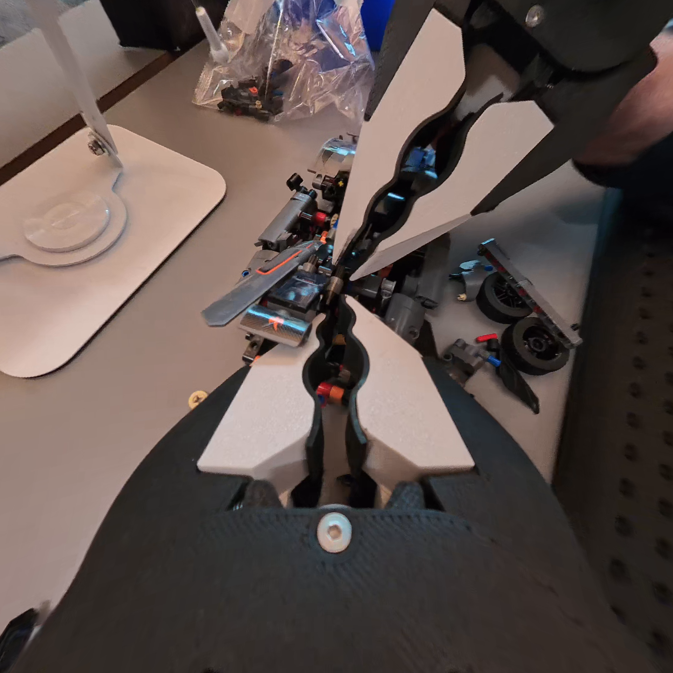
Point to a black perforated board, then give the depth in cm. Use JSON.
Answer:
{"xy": [626, 400], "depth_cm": 18.7}

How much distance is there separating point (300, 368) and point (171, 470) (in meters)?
0.044

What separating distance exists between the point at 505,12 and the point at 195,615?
0.182 metres

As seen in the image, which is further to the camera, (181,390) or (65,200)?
(65,200)

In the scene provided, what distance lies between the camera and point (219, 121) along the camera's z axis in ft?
0.986

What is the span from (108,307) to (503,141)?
0.265 m

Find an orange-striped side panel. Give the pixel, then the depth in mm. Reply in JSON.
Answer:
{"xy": [262, 280], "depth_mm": 117}

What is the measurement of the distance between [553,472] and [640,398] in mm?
75

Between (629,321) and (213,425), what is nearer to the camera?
(213,425)

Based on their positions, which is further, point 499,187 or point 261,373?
point 499,187

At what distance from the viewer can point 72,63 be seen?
18.4 centimetres

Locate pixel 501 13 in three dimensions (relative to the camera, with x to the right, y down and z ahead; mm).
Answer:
(59, -115, 100)

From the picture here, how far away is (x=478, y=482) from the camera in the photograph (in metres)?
0.060

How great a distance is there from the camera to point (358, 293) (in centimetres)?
16.8

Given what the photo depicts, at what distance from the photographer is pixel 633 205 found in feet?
0.830

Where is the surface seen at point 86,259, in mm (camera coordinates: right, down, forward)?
(-196, -61, 221)

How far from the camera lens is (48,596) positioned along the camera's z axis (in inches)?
6.00

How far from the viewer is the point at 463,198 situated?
12.4 cm

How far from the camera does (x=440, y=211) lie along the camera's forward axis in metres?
0.128
